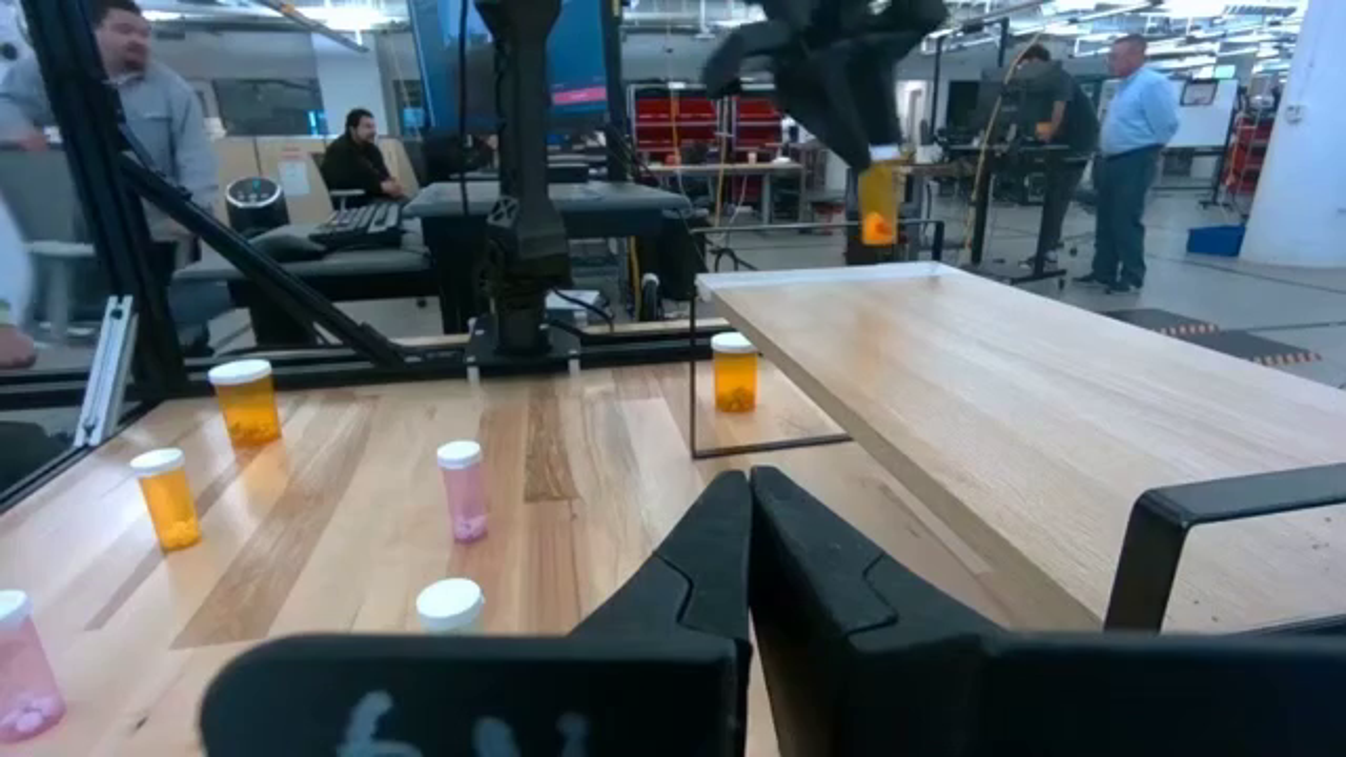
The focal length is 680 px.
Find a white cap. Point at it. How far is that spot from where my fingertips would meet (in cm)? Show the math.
Where the fingertips would meet: at (748, 497), depth: about 10.9 cm
White cap: at (451, 600), depth: about 28.4 cm
Forward = object depth - fingertip depth = 28.4 - 10.9 = 17.5 cm
Right of the fingertips: about -10.8 cm
Down from the fingertips: about 7.4 cm
Distance = sqrt(forward^2 + right^2 + down^2) = sqrt(17.5^2 + (-10.8)^2 + 7.4^2) = 21.9 cm
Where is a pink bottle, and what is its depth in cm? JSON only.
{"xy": [459, 453], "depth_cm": 42.2}
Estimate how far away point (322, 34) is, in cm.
343.5
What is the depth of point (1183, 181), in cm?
466.7
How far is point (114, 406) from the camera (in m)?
0.612
